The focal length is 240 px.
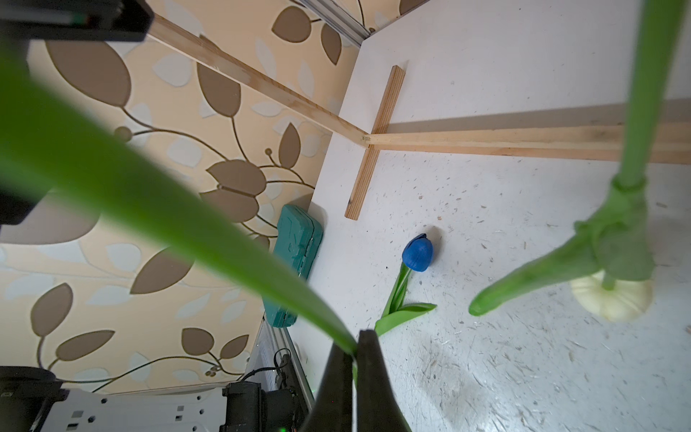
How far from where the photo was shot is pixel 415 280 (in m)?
0.31

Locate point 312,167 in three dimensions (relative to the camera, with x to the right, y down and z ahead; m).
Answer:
(-0.110, -0.118, 0.694)

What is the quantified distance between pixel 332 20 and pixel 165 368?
95.5 centimetres

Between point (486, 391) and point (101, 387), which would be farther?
point (101, 387)

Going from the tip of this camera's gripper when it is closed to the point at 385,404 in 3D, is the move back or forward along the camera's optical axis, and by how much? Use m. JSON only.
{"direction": "back", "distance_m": 0.030}

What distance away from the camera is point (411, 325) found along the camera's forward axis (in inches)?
11.92

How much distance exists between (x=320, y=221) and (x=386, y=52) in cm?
36.9

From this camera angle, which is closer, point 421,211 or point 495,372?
point 495,372

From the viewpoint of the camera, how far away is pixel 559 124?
22.2 cm

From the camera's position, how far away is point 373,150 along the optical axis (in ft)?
1.43

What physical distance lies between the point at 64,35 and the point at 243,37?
22.76 inches

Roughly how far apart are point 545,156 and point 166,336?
2.798ft

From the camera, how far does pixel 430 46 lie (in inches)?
15.58

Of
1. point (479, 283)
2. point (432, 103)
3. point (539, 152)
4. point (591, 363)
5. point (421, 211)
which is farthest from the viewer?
point (432, 103)

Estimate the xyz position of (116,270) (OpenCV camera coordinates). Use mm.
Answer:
(-532, 126, 547)

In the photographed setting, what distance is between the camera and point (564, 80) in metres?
0.23

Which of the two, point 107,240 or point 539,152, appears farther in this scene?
point 107,240

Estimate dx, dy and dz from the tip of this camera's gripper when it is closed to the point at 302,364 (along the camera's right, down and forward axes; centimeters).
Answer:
(-10.2, 24.4, 40.5)

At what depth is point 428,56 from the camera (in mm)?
392

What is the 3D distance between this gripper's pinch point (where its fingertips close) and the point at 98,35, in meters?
0.14

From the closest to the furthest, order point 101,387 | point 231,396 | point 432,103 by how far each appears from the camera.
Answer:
1. point 432,103
2. point 231,396
3. point 101,387

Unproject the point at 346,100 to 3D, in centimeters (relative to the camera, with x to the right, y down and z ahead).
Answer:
(-1.1, -26.3, 61.4)

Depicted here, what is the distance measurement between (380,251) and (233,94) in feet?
1.59

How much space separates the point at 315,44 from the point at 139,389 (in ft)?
3.13

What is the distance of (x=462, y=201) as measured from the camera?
28.4cm

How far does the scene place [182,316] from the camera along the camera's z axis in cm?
63.7

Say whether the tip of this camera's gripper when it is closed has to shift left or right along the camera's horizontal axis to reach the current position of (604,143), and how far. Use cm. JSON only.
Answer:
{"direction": "right", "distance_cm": 17.3}
